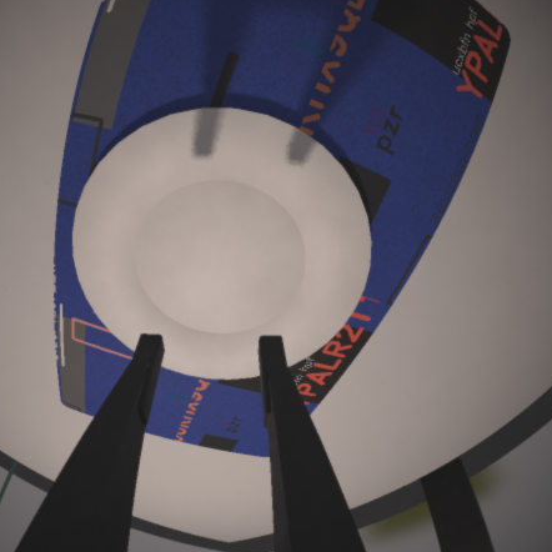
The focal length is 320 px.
How far should I advance the hand so its fingertips are level with the plate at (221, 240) (centimetres)?
=> 11.0 cm
In the approach direction, what's the distance between the fingertips and point (377, 94) (centimetres)?
=> 11.1 cm
What's the left-right and up-down distance between where the gripper is pointing and the plate (centimetres)?
=> Right by 0.1 cm, up by 0.3 cm
if the hand moves 5.9 cm straight ahead, does it still fall short of point (418, 120)
Return a boolean.
=> True
wrist camera vertical offset from the gripper's centerline to point (39, 359)
I need it in centimetres.
=> Down by 14.7 cm
Along the approach vector, what's the offset from the TCP to point (39, 359) (centimetres)?
=> 12.0 cm
how much do i slide the jaws over and up or down so they're lined up on point (418, 120)
I need it in centimetres.
=> Right by 14.6 cm, up by 10.4 cm
To center the gripper on point (377, 94), go left or right?
=> Right
